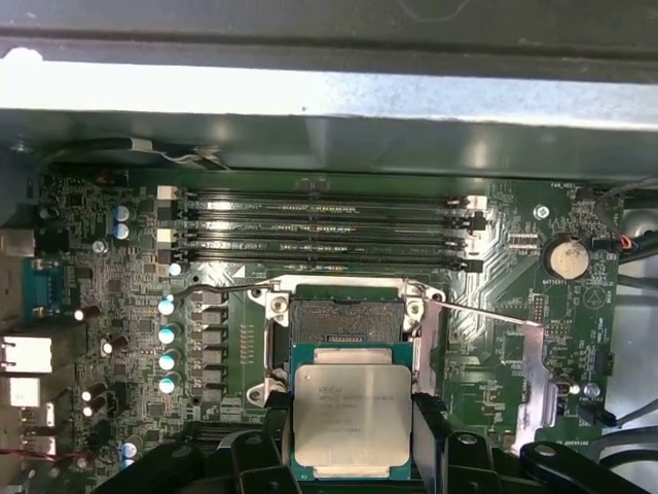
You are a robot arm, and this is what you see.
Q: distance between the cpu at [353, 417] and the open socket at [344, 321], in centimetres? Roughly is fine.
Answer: Around 7 centimetres, point to point.
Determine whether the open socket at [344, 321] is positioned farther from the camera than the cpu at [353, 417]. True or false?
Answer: True.
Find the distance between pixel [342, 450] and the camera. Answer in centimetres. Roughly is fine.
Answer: Pixel [342, 450] sits about 14 centimetres away.
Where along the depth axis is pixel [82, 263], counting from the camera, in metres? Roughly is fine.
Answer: Somewhere near 0.21 metres.
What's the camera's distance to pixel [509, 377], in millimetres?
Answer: About 220 millimetres.
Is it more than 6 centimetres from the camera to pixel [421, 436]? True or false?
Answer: True.
